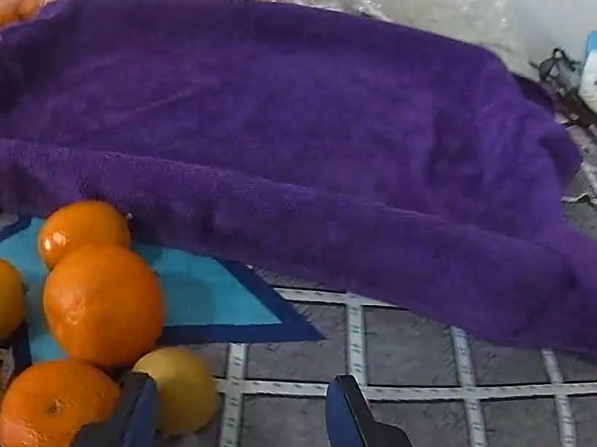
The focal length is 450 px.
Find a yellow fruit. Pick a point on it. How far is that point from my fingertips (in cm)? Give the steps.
Where the fingertips would meet: pixel (245, 396), depth ≈ 12.9 cm
Yellow fruit: pixel (182, 388), depth ≈ 12.9 cm
Ahead = object depth − fingertip depth = 12.9 − 12.9 = 0.0 cm
Right of the fingertips ≈ -1.8 cm
Down from the fingertips ≈ -0.2 cm
Total distance = √(ahead² + right² + down²) = √(0.0² + (-1.8)² + (-0.2)²) = 1.8 cm
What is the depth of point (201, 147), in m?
0.222
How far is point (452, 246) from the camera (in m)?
0.147
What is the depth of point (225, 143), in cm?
22.4
